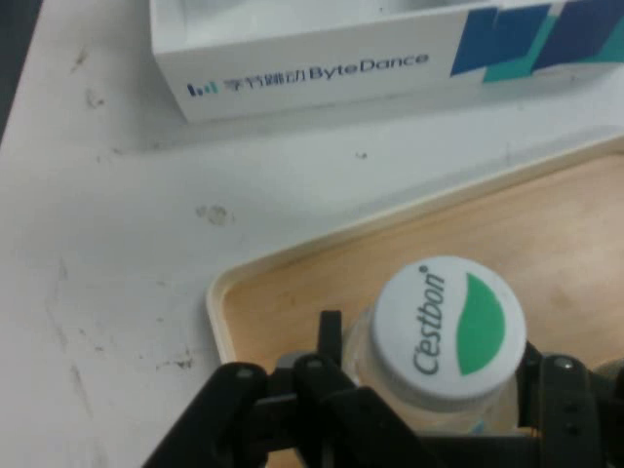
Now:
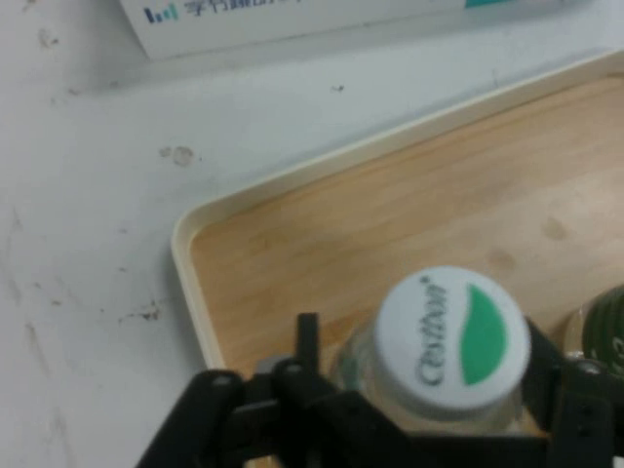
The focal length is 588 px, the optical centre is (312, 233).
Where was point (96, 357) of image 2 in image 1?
[134, 402]
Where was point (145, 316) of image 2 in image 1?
[180, 364]
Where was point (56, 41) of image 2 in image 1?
[101, 102]
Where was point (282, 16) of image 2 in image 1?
[312, 89]
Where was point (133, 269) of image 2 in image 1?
[169, 320]
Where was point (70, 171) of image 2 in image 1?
[114, 225]
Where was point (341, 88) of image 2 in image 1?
[364, 155]
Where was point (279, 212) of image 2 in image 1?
[304, 271]
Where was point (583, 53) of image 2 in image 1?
[591, 130]
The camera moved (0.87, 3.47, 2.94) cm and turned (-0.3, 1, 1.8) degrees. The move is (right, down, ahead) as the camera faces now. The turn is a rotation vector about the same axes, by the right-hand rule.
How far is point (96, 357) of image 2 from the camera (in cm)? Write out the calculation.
Match in image 1: (134, 402)
Lens distortion: small
Corrected for the turn = (134, 402) rotated by (0.3, -1, -1.8) degrees = (128, 405)
Parallax in y = 405 - 357 = 48 px
Pixels from centre = 405 - 233 = 172 px
Depth = (focal length * move down - pixels from centre * move ahead) / parallax = (588 * 3.47 - 172 * 2.94) / 48 = (2040.36 - 505.68) / 48 = 1534.68 / 48 = 32.0 cm
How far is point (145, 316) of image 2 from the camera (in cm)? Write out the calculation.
Match in image 1: (180, 364)
Lens distortion: small
Corrected for the turn = (180, 364) rotated by (0.3, -1, -1.8) degrees = (173, 366)
Parallax in y = 366 - 316 = 50 px
Pixels from centre = 366 - 233 = 133 px
Depth = (focal length * move down - pixels from centre * move ahead) / parallax = (588 * 3.47 - 133 * 2.94) / 50 = (2040.36 - 391.02) / 50 = 1649.34 / 50 = 33.0 cm
